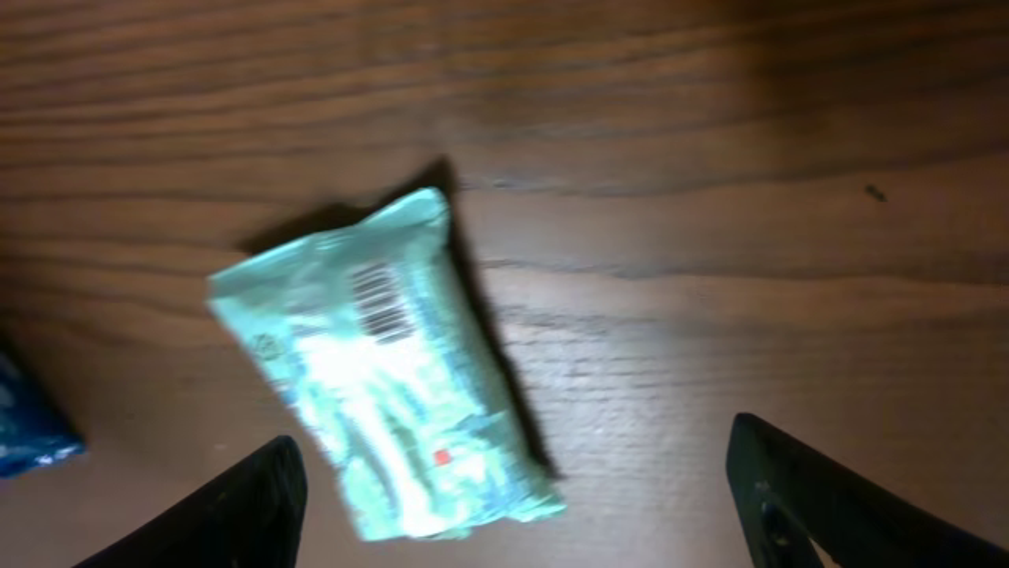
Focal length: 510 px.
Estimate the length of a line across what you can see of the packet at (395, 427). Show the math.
Actual span ~ 11.2 cm
Opposite edges: (320, 233), (438, 537)
Span in the image = sqrt((438 - 320)**2 + (537 - 233)**2) = 326 px
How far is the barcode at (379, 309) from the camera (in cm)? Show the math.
Actual span ~ 2.3 cm
Opposite edges: (364, 266), (391, 341)
Span in the image = sqrt((391 - 364)**2 + (341 - 266)**2) = 80 px
Distance = focal length * actual span / span in the image = 510 * 2.3 / 80 = 14.7 cm
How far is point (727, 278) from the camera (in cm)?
15.1
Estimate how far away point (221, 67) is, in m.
0.152
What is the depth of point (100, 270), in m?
0.194
